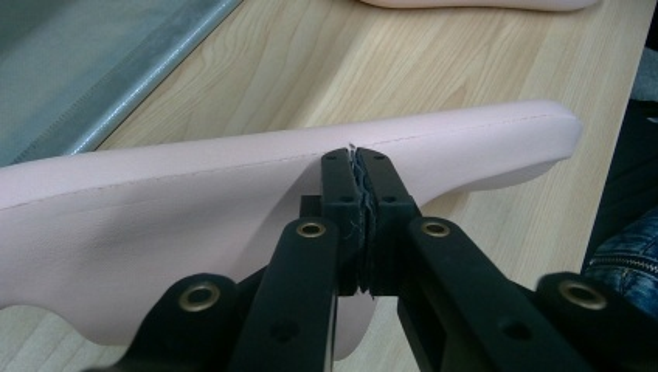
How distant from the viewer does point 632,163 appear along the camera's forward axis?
13.68 inches

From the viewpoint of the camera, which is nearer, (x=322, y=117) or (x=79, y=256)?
(x=79, y=256)

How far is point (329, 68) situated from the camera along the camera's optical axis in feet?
0.76

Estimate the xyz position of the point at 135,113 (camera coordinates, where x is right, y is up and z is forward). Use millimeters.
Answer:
(-115, 43, 199)

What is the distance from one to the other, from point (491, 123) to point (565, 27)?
23.0 cm

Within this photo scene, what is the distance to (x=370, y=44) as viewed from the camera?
0.24m

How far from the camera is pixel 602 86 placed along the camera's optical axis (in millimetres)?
270

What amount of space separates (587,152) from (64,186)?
0.997 feet

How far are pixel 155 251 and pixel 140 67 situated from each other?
0.519ft

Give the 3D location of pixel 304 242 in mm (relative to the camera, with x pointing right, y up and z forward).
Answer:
(-5, -12, 73)

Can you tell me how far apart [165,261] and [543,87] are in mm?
285

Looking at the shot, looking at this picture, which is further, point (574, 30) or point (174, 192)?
point (574, 30)

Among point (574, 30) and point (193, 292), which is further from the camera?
point (574, 30)

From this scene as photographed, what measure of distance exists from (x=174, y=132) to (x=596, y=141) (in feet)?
0.97

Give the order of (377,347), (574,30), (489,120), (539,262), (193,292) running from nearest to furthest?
(193,292), (489,120), (377,347), (539,262), (574,30)

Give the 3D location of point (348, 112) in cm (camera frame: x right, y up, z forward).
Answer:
(1.3, 4.9, 22.3)

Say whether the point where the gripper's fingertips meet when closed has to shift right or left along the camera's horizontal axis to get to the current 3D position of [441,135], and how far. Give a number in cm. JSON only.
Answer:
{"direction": "right", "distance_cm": 3.8}

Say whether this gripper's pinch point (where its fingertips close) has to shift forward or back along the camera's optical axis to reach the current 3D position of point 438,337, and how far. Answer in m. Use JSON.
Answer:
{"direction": "back", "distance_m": 0.041}

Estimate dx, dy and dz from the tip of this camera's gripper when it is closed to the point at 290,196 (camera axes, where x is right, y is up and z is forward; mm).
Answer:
(-17, -8, 2)

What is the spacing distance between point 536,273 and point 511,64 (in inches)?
6.27

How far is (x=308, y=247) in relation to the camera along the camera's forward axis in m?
0.07

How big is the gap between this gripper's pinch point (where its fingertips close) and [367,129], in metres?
0.02

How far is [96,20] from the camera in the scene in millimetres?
213

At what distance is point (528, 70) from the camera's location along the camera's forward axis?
26.2cm

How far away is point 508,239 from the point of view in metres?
0.21

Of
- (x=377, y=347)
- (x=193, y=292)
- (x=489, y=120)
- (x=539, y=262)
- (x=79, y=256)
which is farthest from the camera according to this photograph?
(x=539, y=262)

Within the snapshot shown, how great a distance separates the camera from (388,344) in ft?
0.59
